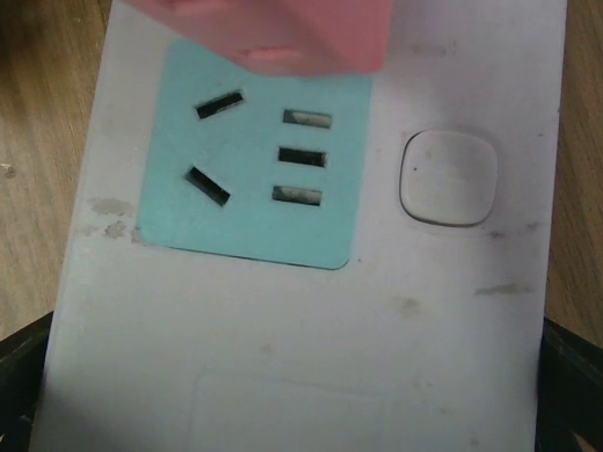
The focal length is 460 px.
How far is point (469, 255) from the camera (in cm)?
7.0
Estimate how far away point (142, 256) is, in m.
0.070
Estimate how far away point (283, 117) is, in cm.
7.2
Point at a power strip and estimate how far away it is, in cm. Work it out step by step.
Location: (402, 348)
Opposite edges: (84, 158), (552, 189)
Size in the image = √((552 - 84)² + (189 - 158)²) = 469 px
Physical size ≈ 7.5 cm
Distance = focal length · physical size / size in the image = 460 · 7.5 / 469 = 7.4 cm
